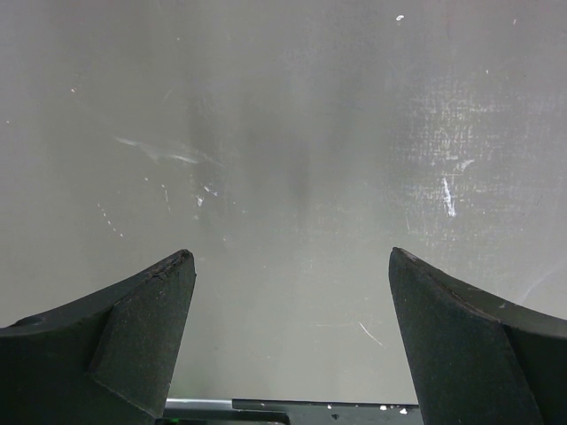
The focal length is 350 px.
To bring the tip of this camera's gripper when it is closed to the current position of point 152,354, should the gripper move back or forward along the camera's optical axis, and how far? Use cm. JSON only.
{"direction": "back", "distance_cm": 4.4}

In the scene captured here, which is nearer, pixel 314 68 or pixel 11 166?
pixel 314 68

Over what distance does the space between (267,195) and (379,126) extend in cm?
8.5

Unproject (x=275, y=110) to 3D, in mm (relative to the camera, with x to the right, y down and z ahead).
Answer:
(-8, -64, 217)

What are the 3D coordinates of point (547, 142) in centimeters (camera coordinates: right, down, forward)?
(16.0, -4.4, 21.1)

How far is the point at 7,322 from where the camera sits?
28.5 centimetres

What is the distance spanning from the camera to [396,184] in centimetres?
22.7

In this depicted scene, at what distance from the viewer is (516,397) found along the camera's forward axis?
0.07 metres

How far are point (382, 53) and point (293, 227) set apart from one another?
0.12 m

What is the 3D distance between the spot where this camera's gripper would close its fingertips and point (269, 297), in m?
0.12

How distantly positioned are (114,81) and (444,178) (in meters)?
0.22

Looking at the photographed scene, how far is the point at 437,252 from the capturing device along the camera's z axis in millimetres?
240

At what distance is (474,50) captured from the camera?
0.20 m

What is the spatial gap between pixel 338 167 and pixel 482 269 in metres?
0.13

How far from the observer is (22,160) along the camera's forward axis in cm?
23.9

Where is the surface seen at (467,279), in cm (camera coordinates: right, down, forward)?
(12.7, 4.7, 24.4)

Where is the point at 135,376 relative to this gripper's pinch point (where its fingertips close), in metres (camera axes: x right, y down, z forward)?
(-0.043, 0.026, -0.055)

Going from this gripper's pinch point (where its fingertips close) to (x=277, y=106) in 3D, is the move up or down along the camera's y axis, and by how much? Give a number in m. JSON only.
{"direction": "up", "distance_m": 0.086}

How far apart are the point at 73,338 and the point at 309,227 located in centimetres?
18.3

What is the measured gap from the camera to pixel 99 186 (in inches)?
9.50

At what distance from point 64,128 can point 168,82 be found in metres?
0.08

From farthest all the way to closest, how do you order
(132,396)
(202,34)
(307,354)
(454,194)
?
(307,354) → (454,194) → (202,34) → (132,396)

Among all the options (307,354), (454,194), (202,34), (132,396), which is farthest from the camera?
(307,354)

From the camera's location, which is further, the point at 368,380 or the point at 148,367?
the point at 368,380

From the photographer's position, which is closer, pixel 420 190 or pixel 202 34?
pixel 202 34

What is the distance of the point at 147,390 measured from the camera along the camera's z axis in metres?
0.10

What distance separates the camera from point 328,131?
0.22m
